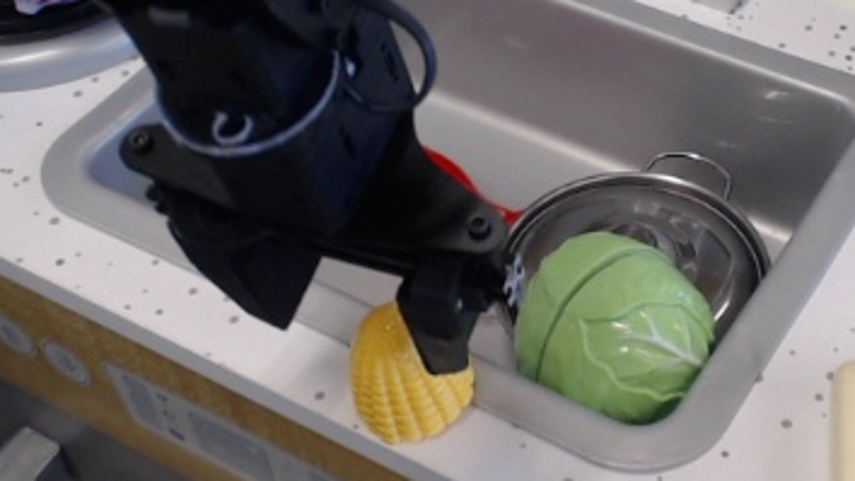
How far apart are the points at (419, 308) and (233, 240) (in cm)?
5.4
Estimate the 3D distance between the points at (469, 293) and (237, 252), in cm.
6.4
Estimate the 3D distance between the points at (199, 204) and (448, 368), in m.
0.077
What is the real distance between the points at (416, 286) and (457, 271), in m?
0.010
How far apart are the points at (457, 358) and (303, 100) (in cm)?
9.8
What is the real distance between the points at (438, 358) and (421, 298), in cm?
3.8
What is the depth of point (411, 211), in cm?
34.6
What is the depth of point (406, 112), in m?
0.361
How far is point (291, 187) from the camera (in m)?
0.329
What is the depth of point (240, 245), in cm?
37.4
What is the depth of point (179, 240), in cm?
37.0
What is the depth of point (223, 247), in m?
0.370
